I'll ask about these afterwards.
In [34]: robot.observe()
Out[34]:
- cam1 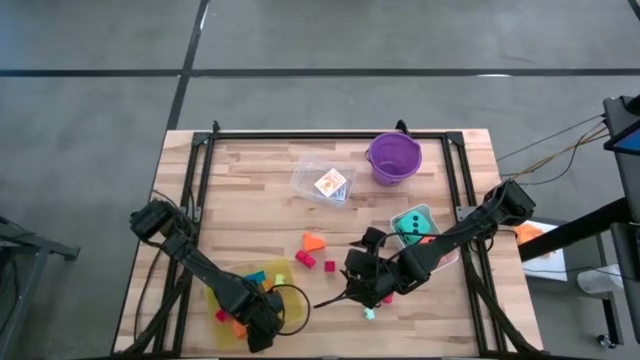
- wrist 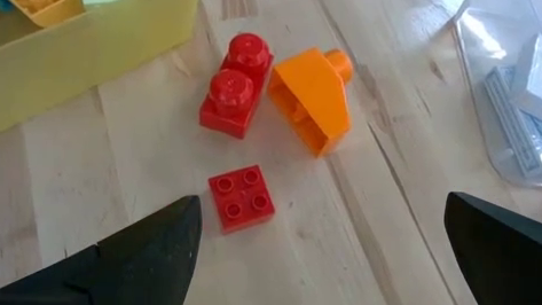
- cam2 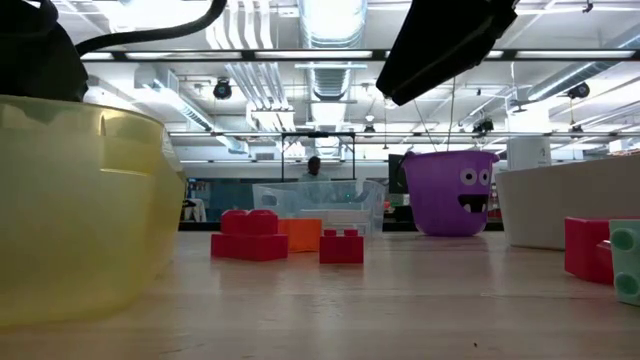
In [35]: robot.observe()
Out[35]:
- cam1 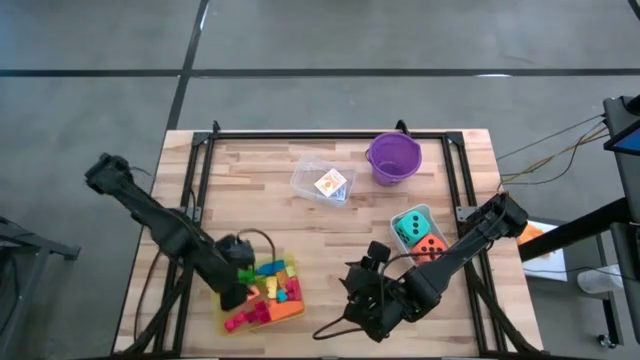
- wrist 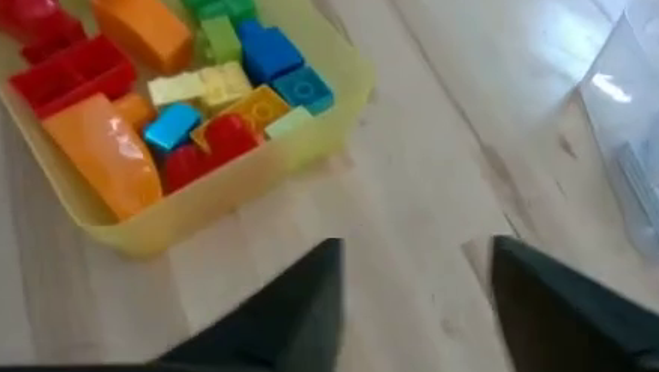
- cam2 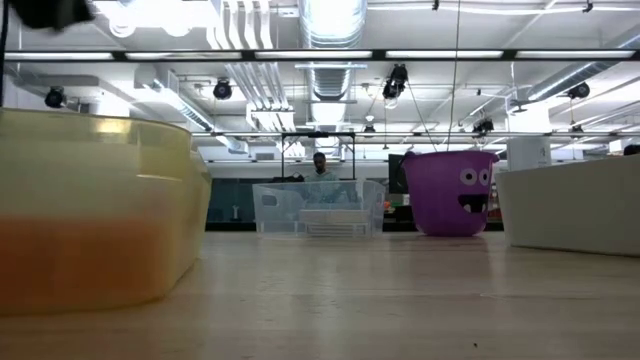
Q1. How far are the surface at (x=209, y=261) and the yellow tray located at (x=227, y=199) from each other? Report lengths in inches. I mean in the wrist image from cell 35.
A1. The distance is about 1.5 inches.

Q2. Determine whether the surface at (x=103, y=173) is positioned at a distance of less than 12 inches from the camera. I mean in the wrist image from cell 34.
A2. Yes.

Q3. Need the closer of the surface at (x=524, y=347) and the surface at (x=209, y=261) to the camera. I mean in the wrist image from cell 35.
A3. The surface at (x=524, y=347), it seems.

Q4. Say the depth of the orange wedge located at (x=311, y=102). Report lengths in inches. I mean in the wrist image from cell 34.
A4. 9.5 inches, roughly.

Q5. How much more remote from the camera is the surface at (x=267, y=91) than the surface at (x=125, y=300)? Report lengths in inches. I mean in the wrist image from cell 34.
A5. 7.8 inches.

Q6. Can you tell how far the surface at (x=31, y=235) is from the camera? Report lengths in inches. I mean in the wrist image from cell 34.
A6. Somewhere near 8.5 inches.

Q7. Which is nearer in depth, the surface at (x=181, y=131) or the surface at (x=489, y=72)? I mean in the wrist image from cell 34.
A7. The surface at (x=181, y=131) is closest.

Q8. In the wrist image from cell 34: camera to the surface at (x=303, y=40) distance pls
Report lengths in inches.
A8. That's 11.8 inches.

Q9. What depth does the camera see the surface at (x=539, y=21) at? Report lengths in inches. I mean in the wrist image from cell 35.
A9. The camera is 17.5 inches from the surface at (x=539, y=21).

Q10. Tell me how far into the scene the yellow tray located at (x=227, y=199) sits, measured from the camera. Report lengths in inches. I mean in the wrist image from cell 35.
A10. 12.2 inches.

